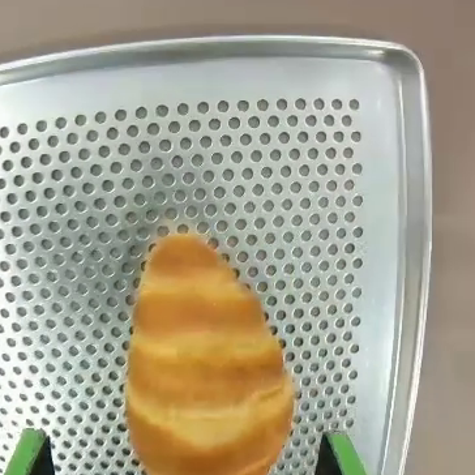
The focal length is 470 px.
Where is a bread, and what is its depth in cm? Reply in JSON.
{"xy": [208, 384], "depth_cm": 16.6}
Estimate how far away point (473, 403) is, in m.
0.23
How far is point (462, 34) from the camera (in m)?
0.17
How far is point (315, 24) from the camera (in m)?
0.17
